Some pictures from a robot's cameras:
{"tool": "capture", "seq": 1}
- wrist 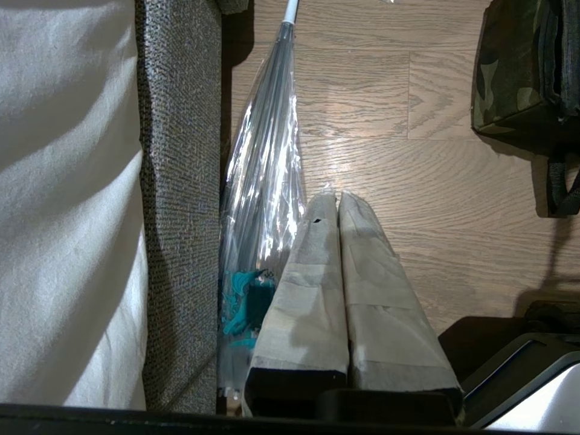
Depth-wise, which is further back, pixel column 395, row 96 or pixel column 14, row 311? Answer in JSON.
{"result": "pixel column 395, row 96"}
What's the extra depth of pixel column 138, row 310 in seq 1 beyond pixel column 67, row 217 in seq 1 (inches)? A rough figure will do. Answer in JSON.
{"result_in": 2}
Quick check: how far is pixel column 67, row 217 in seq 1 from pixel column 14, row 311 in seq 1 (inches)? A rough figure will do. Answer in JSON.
{"result_in": 2}
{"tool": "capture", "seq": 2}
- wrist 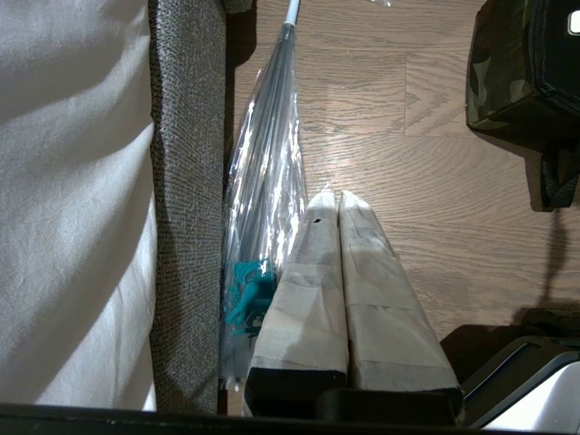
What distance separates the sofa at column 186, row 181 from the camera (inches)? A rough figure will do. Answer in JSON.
{"result_in": 14}
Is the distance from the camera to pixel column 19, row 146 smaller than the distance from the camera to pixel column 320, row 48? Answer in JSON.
{"result": true}
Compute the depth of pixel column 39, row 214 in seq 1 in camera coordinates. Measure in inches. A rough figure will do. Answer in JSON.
{"result_in": 7}
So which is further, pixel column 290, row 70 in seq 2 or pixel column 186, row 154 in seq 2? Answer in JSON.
{"result": "pixel column 290, row 70 in seq 2"}
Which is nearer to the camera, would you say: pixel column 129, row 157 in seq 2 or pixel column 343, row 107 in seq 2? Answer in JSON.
{"result": "pixel column 129, row 157 in seq 2"}
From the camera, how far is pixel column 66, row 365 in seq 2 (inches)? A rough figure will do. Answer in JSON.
{"result_in": 7}
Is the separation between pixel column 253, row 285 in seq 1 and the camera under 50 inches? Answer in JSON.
{"result": true}
